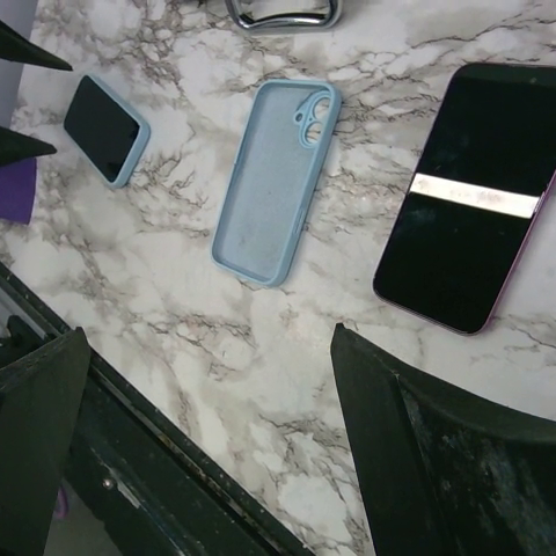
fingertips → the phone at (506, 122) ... 0.209 metres
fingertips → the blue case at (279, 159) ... 0.230 metres
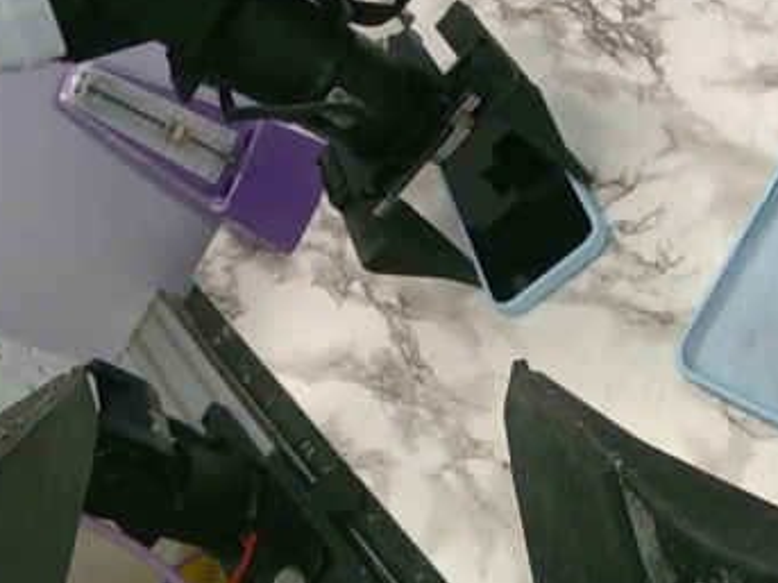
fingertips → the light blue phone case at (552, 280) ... 0.343 metres
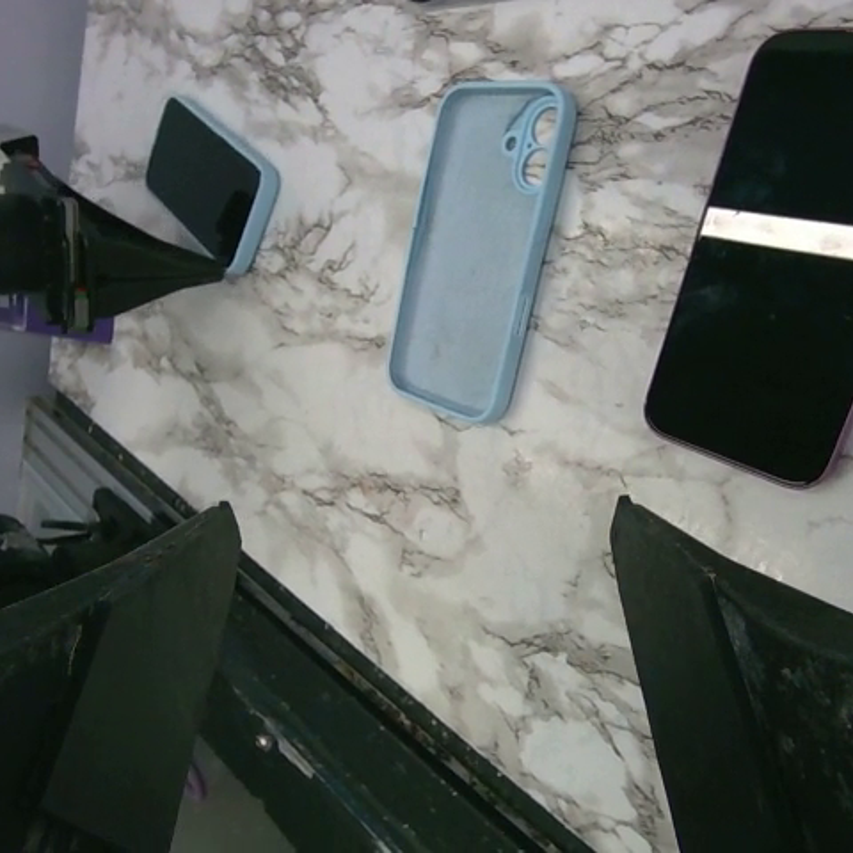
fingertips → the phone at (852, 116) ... 0.192 metres
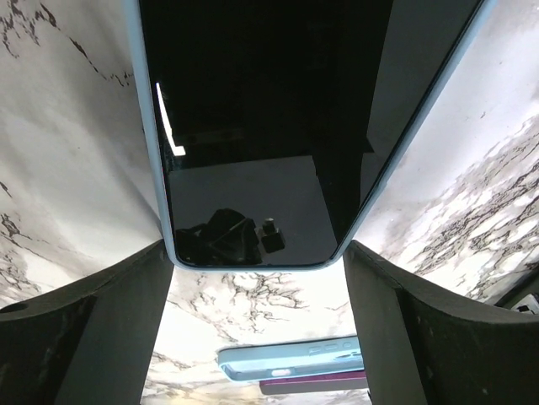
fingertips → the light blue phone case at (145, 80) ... 0.090 metres
